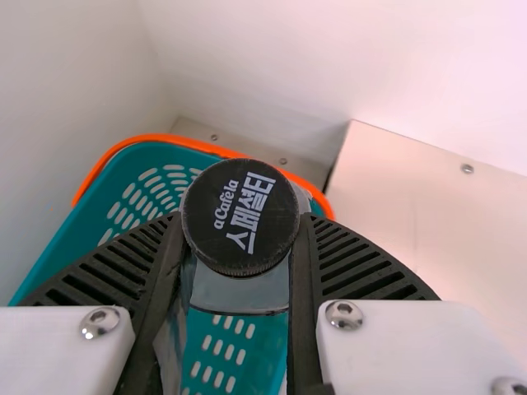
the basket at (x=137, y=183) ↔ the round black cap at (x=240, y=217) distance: 13.5 in.
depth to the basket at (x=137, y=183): 16.2 in.
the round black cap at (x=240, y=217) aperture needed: 1.5 in.
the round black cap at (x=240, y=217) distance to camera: 4.2 in.
